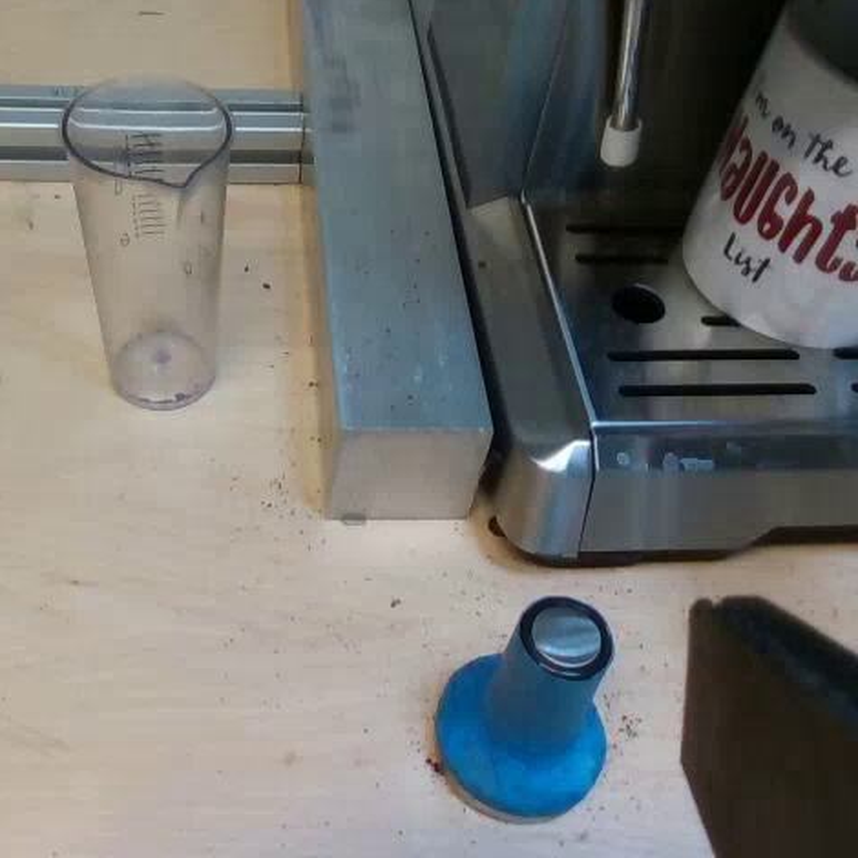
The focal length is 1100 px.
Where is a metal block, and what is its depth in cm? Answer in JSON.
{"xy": [393, 294], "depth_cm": 38.3}
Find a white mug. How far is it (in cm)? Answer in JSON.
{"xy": [785, 190], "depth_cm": 33.8}
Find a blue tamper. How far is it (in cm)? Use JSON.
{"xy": [526, 712], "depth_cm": 29.4}
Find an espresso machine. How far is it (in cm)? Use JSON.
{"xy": [566, 256], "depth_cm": 39.4}
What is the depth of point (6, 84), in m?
0.521
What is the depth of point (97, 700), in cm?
33.7
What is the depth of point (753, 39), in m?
0.367
